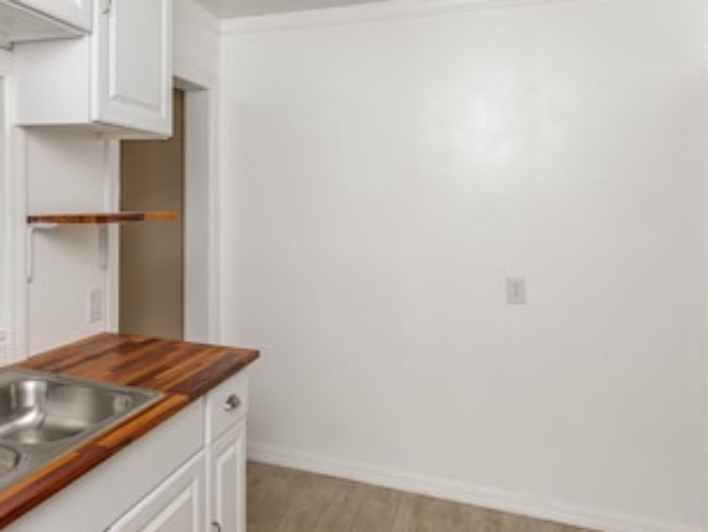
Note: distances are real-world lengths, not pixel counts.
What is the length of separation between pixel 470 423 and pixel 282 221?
1301 mm

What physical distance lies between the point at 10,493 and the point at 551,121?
8.16ft

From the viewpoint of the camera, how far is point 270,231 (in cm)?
312

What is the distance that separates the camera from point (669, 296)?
9.05 ft

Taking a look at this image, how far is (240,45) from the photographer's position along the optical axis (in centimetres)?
303

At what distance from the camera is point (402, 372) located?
304cm

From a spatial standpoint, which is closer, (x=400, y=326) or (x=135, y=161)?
(x=400, y=326)

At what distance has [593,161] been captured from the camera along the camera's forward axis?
275 cm

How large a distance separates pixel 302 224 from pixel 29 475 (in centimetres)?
210

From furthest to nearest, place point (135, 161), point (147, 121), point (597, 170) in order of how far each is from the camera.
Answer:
1. point (135, 161)
2. point (597, 170)
3. point (147, 121)

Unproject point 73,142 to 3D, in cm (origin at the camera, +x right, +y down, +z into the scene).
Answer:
(-102, -44, 201)

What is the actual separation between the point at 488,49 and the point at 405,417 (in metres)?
1.76

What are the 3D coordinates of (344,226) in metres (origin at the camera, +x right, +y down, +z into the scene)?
(-0.07, -0.21, 3.03)

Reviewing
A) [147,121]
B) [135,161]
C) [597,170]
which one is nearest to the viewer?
[147,121]

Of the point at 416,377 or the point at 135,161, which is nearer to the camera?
the point at 416,377

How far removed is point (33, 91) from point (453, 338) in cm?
209

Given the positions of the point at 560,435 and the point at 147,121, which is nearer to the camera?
the point at 147,121

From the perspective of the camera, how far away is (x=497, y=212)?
285 centimetres

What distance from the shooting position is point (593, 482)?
289 cm

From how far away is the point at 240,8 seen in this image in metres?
2.84

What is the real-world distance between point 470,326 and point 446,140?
0.86m

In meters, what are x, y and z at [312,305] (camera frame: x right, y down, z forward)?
(-0.24, 0.19, 3.11)

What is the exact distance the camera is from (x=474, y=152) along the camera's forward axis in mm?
2838
